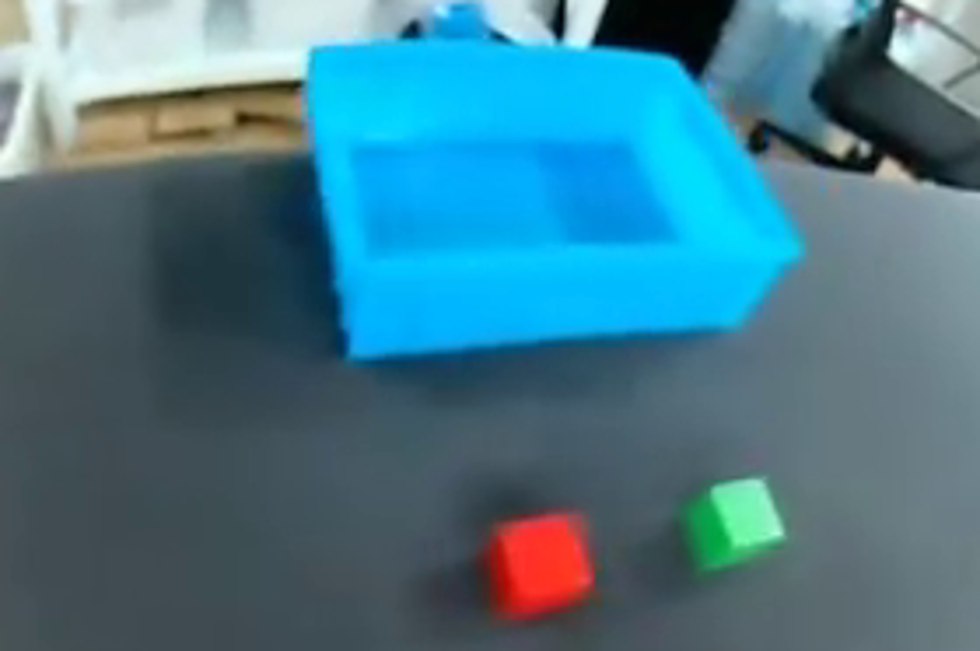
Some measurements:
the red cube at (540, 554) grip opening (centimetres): 3.9
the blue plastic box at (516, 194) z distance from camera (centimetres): 41.6
